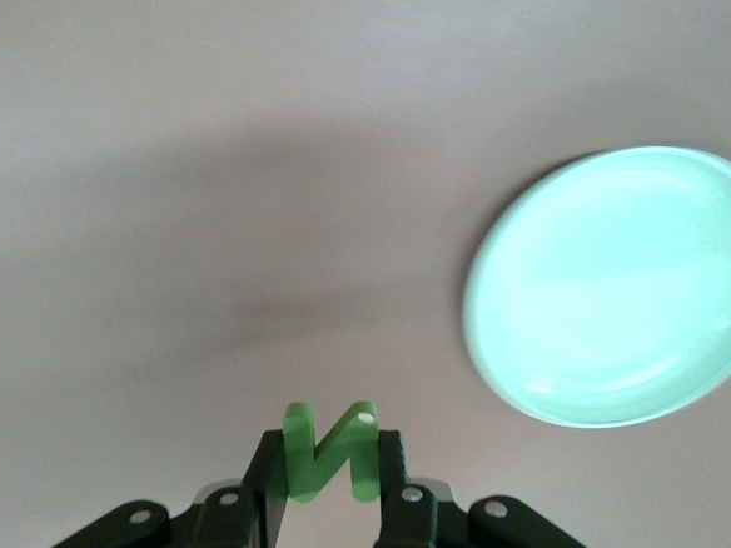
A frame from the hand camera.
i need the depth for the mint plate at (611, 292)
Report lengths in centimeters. Roughly 32.7 cm.
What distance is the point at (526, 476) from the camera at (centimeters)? It's 39.0 cm away.
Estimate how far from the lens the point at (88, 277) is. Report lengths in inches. It's roughly 12.9 in from the lens.
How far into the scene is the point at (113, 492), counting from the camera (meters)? About 0.398 m from the camera.
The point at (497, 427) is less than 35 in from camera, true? yes
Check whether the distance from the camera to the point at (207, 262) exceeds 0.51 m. no
